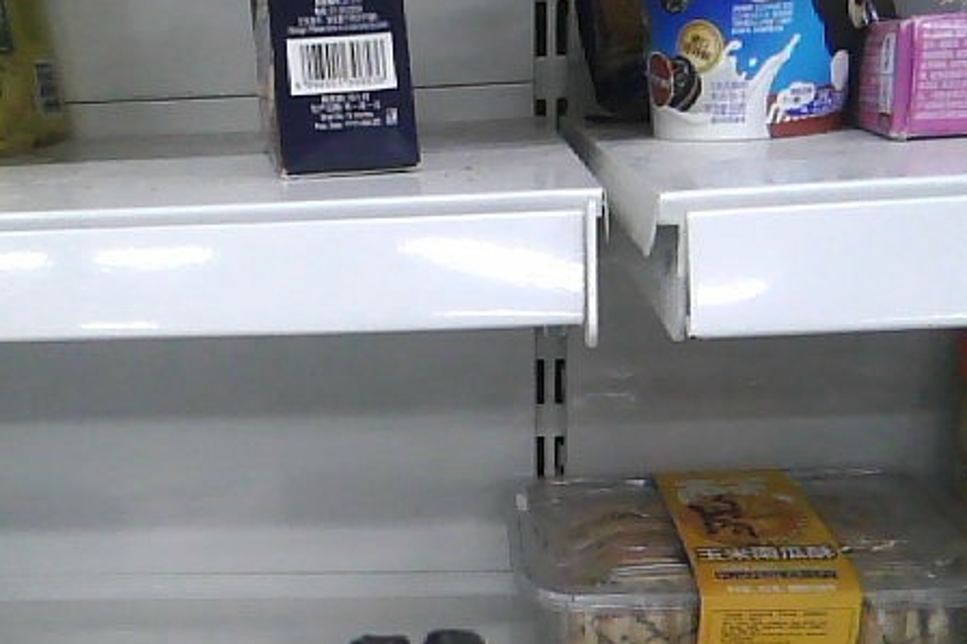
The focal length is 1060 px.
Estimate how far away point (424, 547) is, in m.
0.687
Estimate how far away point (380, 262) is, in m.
0.265
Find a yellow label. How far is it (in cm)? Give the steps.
Pixel: (758, 599)
Edge pixels: (700, 605), (856, 583)
Size in pixels = sqrt((856 - 700)^2 + (605 - 583)^2) = 158 px
True size ≈ 7.2 cm
Depth = focal length * true size / size in pixels = 1060 * 7.2 / 158 = 48.3 cm
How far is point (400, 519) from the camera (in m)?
0.681
